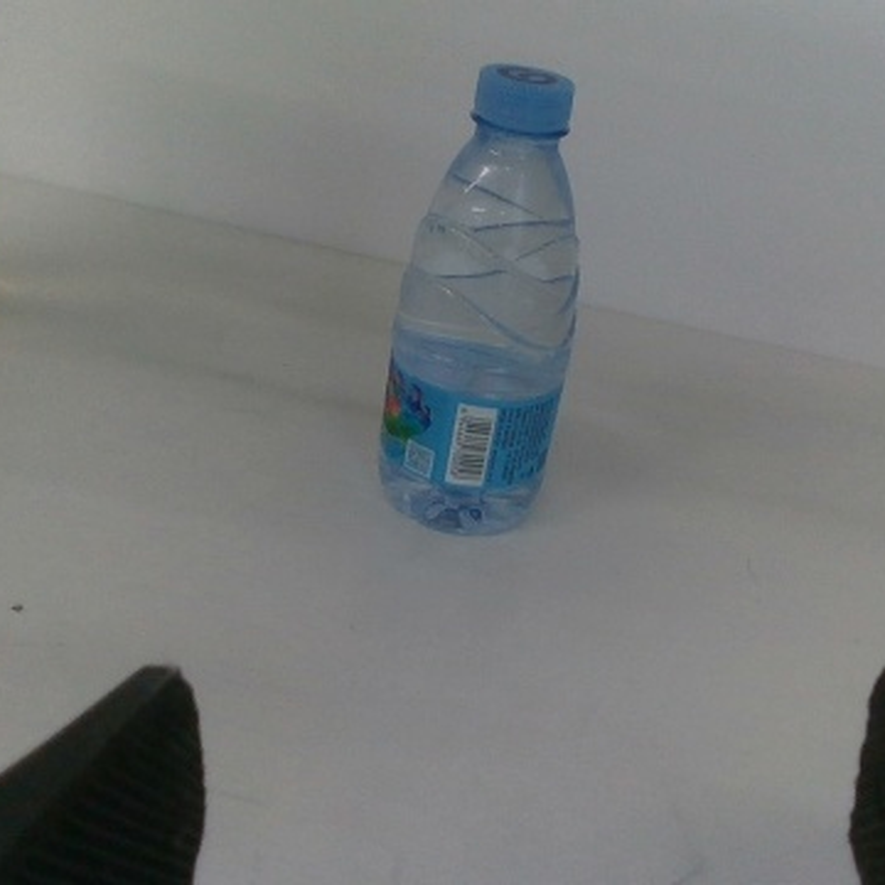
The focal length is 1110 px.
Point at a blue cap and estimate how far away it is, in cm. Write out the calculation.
Position in the image: (519, 94)
Edge pixels: (478, 90), (570, 110)
Span in pixels = sqrt((570 - 478)^2 + (110 - 90)^2) = 94 px
Real span: about 3.0 cm
Distance from the camera = focal length * real span / span in pixels = 1110 * 3.0 / 94 = 35.4 cm
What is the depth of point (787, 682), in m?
0.38
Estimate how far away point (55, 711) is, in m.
0.31
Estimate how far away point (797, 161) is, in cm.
58.5
